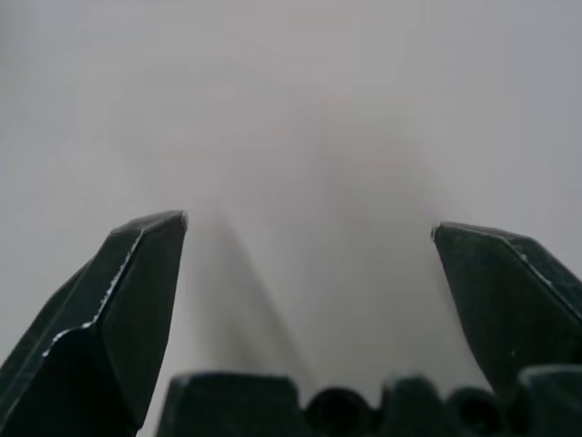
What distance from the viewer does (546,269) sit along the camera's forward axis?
6.8cm

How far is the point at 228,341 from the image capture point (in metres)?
0.126

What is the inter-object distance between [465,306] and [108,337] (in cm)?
7.1

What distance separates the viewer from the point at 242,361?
126 millimetres

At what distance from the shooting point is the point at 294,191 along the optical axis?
0.142 m

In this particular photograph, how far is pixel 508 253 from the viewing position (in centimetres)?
7.3

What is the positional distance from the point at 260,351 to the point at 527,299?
3.25 inches

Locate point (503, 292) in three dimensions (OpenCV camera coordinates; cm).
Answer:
(3.8, 1.3, 7.4)

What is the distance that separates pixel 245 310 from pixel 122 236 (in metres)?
0.065

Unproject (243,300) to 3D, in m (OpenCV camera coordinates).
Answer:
(-0.015, 0.026, 0.131)

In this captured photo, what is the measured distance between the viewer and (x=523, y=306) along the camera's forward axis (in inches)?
2.72

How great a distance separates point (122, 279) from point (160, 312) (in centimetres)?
1.7

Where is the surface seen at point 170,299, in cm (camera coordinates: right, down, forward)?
(-2.6, 1.7, 8.7)

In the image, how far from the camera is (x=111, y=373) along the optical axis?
60mm

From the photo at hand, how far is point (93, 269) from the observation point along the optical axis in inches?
2.56

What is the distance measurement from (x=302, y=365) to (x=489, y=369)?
6.4 cm

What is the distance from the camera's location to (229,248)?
0.133 metres

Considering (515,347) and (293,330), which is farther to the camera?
(293,330)
